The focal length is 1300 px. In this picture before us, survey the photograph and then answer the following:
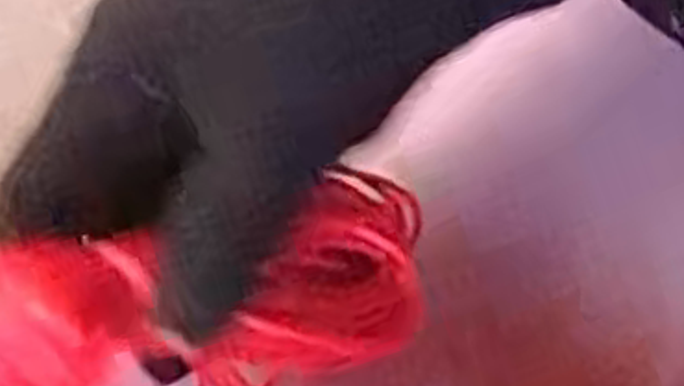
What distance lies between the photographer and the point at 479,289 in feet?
1.27

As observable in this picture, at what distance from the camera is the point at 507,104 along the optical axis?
1.242ft

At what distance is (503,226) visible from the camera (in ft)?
1.27

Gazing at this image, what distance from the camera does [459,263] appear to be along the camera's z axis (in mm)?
386

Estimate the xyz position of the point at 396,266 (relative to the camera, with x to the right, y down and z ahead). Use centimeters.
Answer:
(1.4, 1.9, 33.6)

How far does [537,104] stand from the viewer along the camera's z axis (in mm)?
378

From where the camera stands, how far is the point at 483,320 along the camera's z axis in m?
0.39

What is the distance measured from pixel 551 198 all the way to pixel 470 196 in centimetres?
2.4

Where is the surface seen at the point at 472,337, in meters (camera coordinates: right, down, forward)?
(0.039, 0.044, 0.389)

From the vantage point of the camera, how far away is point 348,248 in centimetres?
33.3

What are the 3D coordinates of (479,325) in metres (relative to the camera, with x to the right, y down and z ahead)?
(0.041, 0.040, 0.388)

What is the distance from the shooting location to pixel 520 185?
15.12 inches

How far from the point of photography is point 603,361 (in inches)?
15.26
